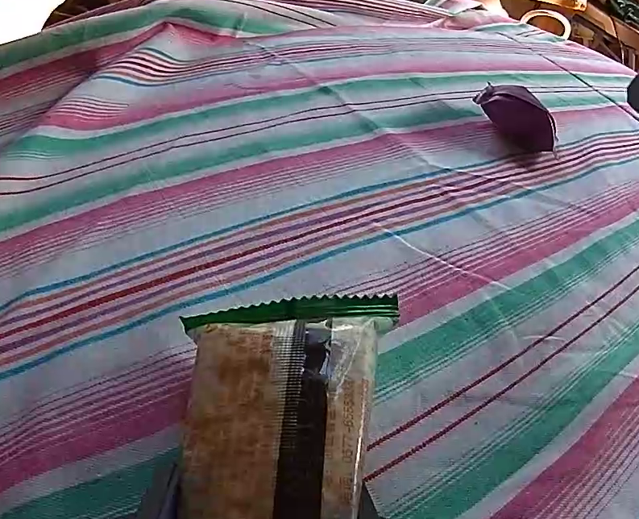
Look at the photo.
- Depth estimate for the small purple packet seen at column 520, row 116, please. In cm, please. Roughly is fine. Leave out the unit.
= 28
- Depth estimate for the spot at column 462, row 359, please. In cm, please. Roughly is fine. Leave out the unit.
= 16
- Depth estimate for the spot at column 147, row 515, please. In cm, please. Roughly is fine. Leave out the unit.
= 8
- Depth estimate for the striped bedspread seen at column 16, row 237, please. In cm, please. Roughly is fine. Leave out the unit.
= 18
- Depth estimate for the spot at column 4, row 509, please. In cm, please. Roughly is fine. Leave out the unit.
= 10
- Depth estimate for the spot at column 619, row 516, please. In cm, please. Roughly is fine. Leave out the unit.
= 12
